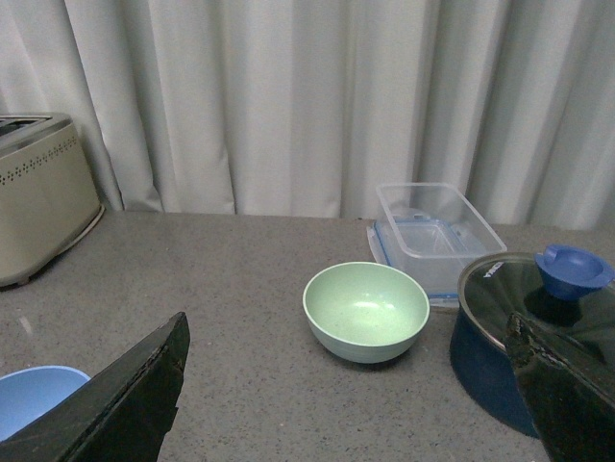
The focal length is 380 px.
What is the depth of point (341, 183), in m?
0.677
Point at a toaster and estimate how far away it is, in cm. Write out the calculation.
Location: (50, 204)
Endpoints: (52, 114), (52, 258)
Size in pixels = 258 - 114 = 144 px
True size ≈ 23.2 cm
Distance = focal length · true size / size in pixels = 380 · 23.2 / 144 = 61.2 cm
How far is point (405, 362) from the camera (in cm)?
41.1
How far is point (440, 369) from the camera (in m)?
0.403
